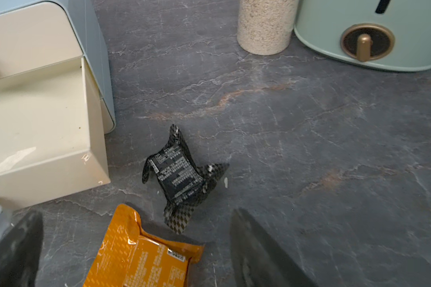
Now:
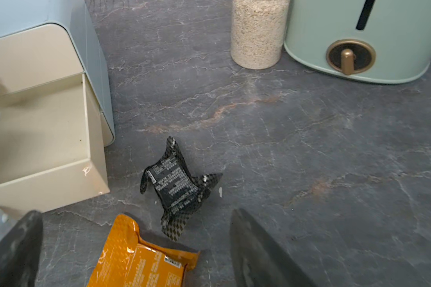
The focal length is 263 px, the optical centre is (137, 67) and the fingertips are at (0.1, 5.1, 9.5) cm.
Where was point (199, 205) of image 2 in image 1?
[204, 196]
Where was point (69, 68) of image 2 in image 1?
[67, 52]
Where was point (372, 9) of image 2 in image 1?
out of view
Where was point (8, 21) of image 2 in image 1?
out of view
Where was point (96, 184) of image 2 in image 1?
[96, 174]
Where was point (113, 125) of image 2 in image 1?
[113, 112]
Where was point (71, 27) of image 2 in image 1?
[69, 6]
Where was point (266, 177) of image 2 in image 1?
[274, 167]
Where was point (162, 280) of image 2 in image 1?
[165, 274]
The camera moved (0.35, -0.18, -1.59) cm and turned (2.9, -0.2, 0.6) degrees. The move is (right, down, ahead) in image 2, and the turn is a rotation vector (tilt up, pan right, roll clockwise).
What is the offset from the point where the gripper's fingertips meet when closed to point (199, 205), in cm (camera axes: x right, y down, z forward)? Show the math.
In image 1: (204, 196)
Lens distortion: small
With the camera's turn undone = (204, 196) rotated by (-2.9, 0.2, -0.6) degrees = (208, 212)
Shift in x = 208 − 199 = 9 px, too small to triangulate
Depth by eye ≈ 23.2 cm
Right of the camera ≈ 5.5 cm
Down from the camera ≈ 11.3 cm
Offset = (right, down, depth) − fingertips = (5.5, 11.3, 23.2) − (0.1, 5.1, 9.5) = (5.4, 6.2, 13.7) cm
If I closed now, would that point be between the fingertips? no
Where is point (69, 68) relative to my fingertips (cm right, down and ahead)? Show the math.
In image 1: (67, 52)
Lens distortion: small
With the camera's turn undone = (67, 52) rotated by (-2.9, 0.2, -0.6) degrees = (68, 66)
Shift in y = 66 − 68 = -2 px, too small to triangulate
Depth by eye ≈ 23.4 cm
Right of the camera = (x − centre x) × depth / focal length = (69 − 137) × 23.4 / 263 = -6.1 cm
Down from the camera = (y − centre y) × depth / focal length = (68 − 67) × 23.4 / 263 = 0.1 cm
Offset = (right, down, depth) − fingertips = (-6.1, 0.1, 23.4) − (0.1, 5.1, 9.5) = (-6.2, -5.0, 13.9) cm
If I closed now, would that point be between the fingertips? no
